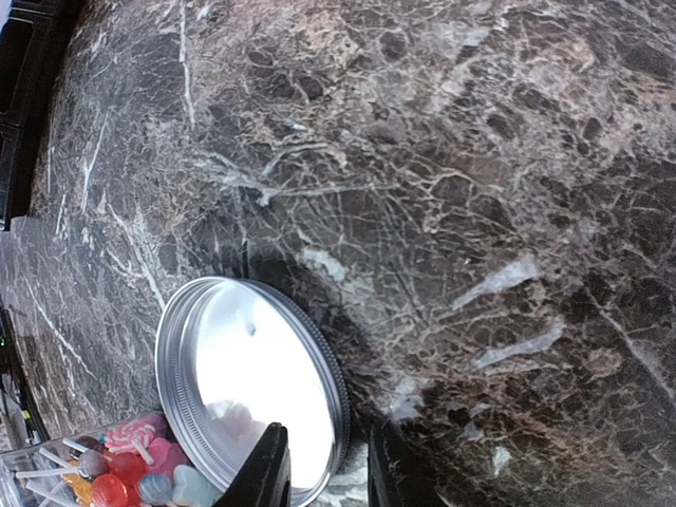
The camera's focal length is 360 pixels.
foreground pick, the spot at pixel 530,375 vs the spot at pixel 278,341 = The spot at pixel 530,375.
the spot at pixel 275,352 camera range = 11.4 cm.
dist the spot at pixel 275,352 to the spot at pixel 137,45 = 19.8 cm.
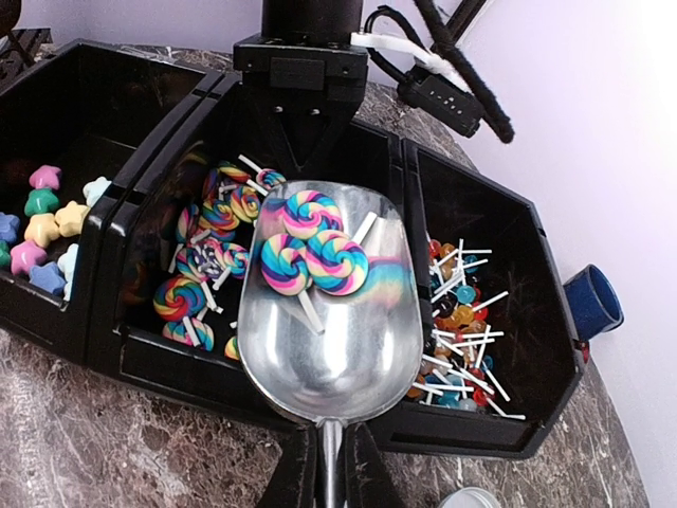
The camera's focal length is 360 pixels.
foreground pick, the spot at pixel 146,48 vs the spot at pixel 30,159 = The spot at pixel 30,159.
the spot at pixel 164,414 camera range = 19.5 cm.
dist the spot at pixel 469,284 to the spot at pixel 346,271 = 16.9 cm.
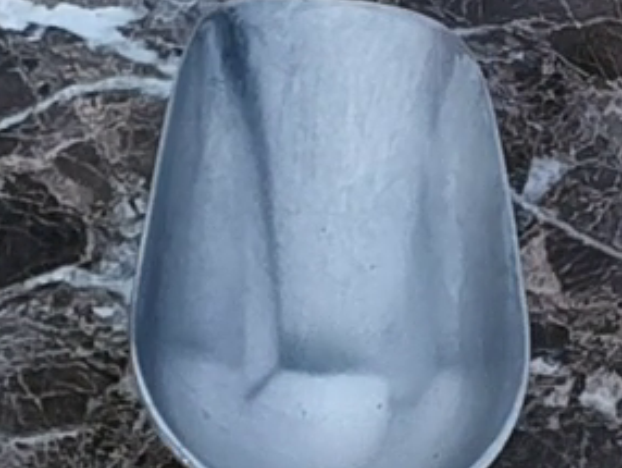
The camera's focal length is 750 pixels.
the spot at pixel 459,164 camera range = 14.5 cm.
dist the spot at pixel 290,345 to the spot at pixel 314,105 = 4.9 cm.
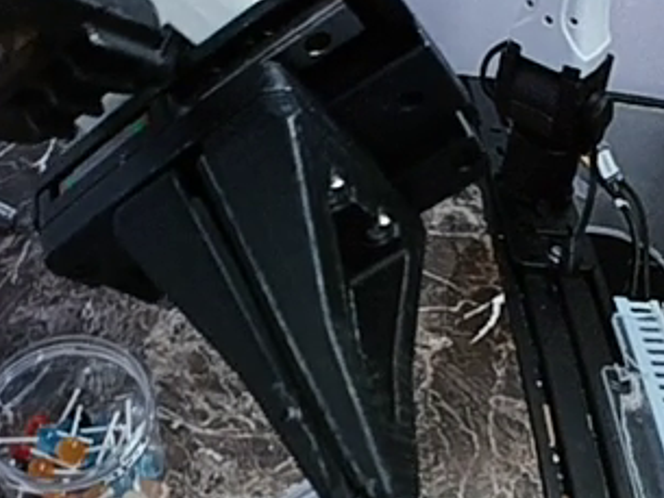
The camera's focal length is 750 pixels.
the spot at pixel 149,70 camera range = 12.9 cm.
dist the spot at pixel 22,422 to the spot at pixel 615,470 = 34.6 cm.
